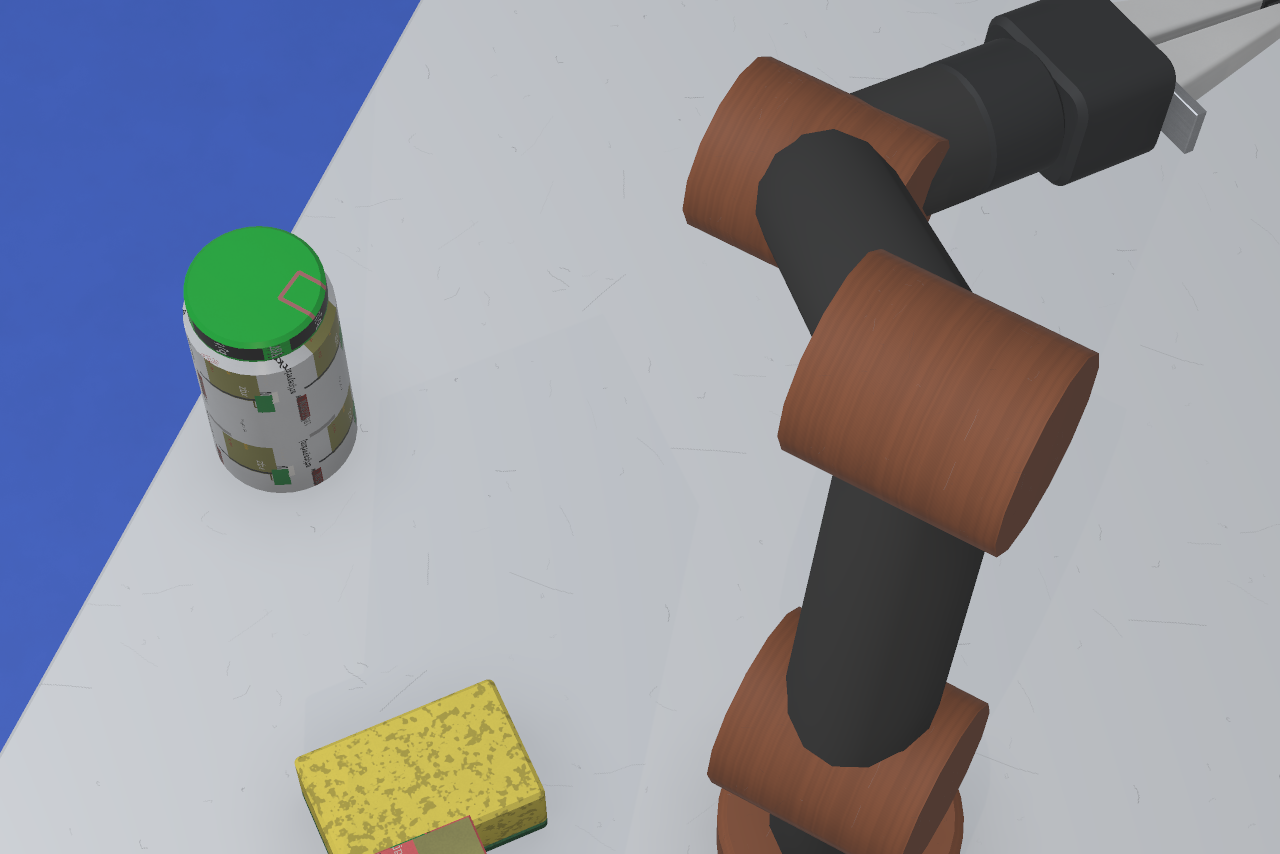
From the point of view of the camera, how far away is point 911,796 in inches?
51.85

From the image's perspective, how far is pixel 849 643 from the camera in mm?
1267

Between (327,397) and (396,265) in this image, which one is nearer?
(327,397)

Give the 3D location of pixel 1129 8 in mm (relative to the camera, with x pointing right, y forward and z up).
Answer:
(220, 1530, 188)

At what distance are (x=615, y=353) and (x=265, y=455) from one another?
0.577ft

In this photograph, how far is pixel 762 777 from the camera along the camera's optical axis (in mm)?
1339

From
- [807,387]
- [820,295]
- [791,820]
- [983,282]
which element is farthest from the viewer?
[983,282]

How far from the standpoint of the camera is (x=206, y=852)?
4.801 feet

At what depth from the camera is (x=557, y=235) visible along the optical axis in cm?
160.7

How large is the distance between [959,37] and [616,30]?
16.7 centimetres

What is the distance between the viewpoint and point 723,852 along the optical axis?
1.43 m

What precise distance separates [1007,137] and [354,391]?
0.33 metres

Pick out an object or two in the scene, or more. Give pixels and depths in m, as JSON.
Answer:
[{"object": "sponge", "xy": [425, 777], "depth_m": 1.439}]

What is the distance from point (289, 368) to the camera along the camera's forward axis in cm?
144.3

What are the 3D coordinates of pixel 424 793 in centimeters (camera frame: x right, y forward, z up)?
(-9.1, 143.5, -15.4)

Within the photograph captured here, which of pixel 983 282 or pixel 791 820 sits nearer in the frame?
pixel 791 820

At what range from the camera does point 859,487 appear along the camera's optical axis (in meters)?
1.20
